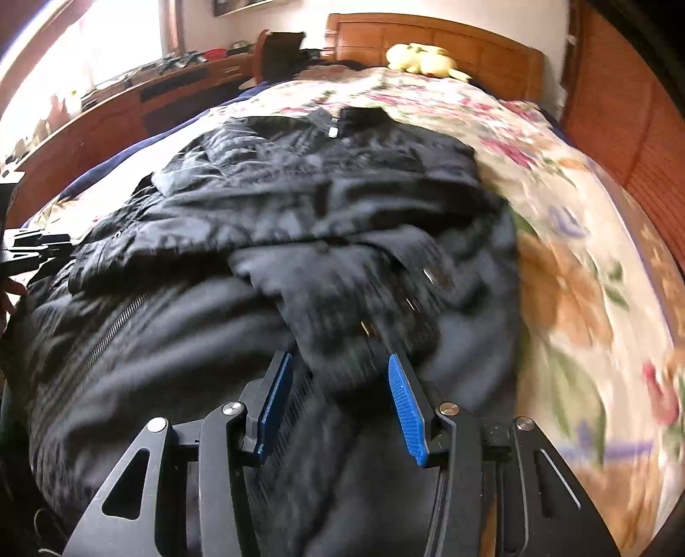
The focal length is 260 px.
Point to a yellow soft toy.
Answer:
(418, 57)

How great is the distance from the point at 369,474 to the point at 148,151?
61.9 cm

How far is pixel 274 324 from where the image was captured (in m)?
0.138

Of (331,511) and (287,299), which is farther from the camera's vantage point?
(287,299)

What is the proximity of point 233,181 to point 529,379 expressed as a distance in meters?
0.282

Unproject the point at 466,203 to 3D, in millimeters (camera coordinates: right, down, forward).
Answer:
(107, -77, 204)

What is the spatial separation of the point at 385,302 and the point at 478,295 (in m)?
0.064

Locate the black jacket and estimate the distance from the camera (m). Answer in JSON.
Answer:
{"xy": [240, 240], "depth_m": 0.164}

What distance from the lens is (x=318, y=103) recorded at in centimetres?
58.3

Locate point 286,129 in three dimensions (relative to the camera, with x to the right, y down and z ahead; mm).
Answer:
(-84, -240, 332)

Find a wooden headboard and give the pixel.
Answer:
(471, 51)

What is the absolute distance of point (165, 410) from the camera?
10.0 centimetres

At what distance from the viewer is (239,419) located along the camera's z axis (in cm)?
6.9

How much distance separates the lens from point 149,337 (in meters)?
0.119

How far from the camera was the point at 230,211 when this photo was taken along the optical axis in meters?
0.181

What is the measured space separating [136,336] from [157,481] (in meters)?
0.111

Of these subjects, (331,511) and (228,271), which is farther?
(228,271)

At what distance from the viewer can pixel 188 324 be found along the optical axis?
12.7 centimetres

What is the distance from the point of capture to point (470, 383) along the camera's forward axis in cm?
12.4

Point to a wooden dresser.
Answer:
(128, 103)

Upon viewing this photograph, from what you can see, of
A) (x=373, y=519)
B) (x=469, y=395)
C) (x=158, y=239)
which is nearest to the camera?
(x=373, y=519)
